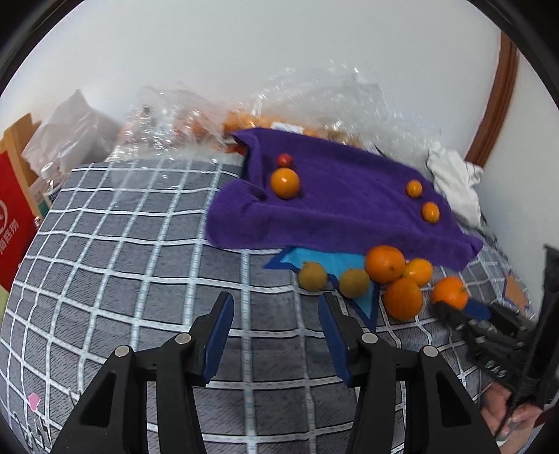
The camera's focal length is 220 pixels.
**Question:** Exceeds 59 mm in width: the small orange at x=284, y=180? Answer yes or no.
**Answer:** no

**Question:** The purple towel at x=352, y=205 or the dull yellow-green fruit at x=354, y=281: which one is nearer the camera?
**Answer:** the dull yellow-green fruit

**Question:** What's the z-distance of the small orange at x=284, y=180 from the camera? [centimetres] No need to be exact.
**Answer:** 23 cm

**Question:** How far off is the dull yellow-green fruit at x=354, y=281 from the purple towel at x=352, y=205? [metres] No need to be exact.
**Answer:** 0.13 m

